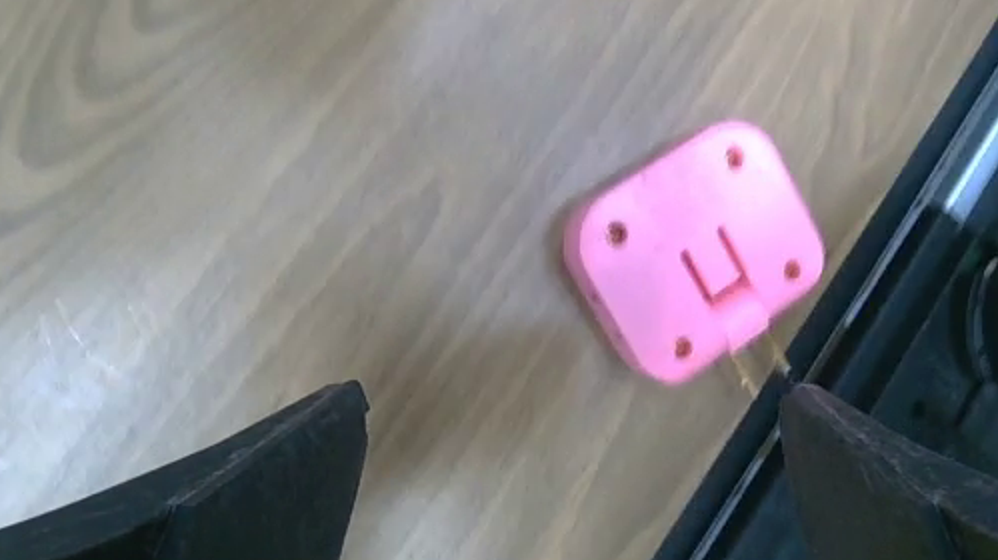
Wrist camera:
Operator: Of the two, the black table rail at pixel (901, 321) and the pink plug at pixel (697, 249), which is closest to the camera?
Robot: the pink plug
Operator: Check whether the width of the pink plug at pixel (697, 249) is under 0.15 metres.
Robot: yes
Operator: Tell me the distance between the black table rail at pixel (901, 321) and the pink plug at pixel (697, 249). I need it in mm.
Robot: about 85 millimetres
